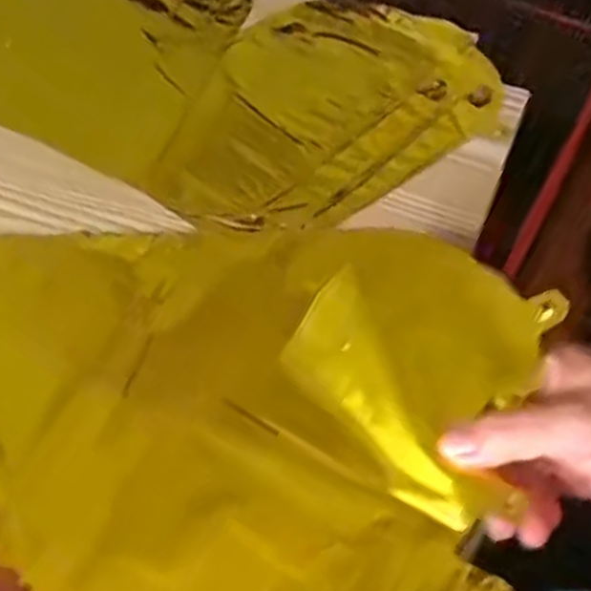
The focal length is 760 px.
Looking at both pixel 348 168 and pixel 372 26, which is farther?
pixel 372 26

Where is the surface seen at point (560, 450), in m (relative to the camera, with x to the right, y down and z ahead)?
(0.104, 0.061, 0.308)

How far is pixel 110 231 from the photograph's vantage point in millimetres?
422

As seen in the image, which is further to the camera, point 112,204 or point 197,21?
point 197,21

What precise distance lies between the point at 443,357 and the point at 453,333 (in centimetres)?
1.2

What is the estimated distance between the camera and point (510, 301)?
1.136ft

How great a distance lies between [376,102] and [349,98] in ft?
0.056

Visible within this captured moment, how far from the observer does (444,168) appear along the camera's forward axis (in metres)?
0.456

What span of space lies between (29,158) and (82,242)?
2.88 inches

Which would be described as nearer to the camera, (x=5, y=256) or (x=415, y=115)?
(x=5, y=256)

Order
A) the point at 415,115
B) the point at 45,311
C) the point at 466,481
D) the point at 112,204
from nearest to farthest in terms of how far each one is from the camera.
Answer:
the point at 466,481 < the point at 45,311 < the point at 112,204 < the point at 415,115

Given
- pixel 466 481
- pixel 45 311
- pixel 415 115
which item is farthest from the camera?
pixel 415 115

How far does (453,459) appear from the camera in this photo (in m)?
0.323

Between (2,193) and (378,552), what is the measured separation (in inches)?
11.47

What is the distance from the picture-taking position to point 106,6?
20.95 inches

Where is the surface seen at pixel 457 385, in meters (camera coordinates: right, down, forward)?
(0.072, 0.040, 0.345)

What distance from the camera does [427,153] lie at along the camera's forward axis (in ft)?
1.535

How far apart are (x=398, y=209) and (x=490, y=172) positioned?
2.28 inches

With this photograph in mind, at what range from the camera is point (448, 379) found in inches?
13.68

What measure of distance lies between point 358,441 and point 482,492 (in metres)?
0.058

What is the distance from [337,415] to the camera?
1.167 ft

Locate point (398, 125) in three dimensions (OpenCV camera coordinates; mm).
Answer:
(62, -103, 474)

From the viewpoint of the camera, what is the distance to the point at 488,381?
34.1 centimetres
